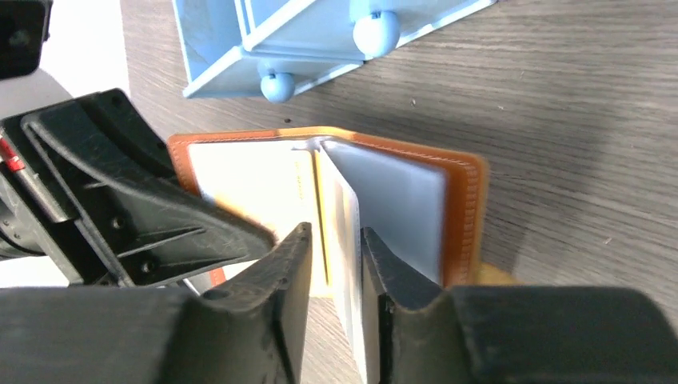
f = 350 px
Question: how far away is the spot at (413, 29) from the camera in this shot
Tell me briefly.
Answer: Roughly 16.1 cm.

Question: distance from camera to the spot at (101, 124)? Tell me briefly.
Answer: I'd estimate 17.7 cm.

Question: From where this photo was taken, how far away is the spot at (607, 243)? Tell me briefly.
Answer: It's about 12.9 cm away.

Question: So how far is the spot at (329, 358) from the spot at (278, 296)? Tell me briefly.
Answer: 22.7 cm or so.

